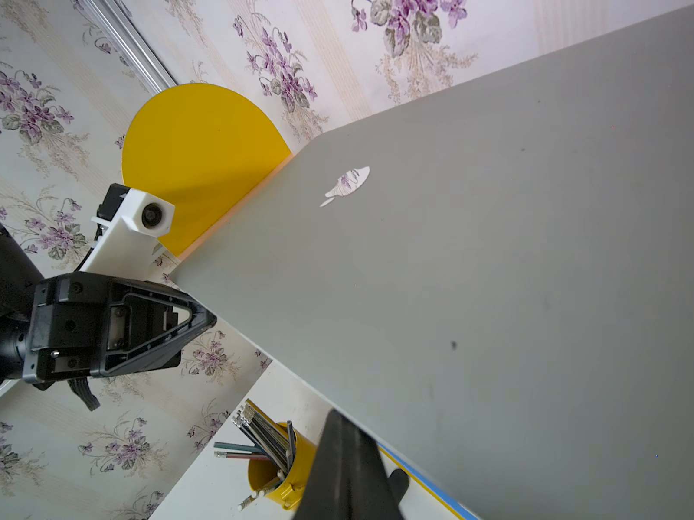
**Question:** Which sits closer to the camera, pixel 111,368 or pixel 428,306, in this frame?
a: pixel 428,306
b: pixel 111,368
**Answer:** a

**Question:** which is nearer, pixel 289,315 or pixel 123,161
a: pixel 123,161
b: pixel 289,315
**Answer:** b

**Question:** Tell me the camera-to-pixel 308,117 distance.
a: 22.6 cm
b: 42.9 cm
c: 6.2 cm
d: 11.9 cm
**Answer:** b

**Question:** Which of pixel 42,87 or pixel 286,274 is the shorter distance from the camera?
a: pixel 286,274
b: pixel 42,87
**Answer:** a

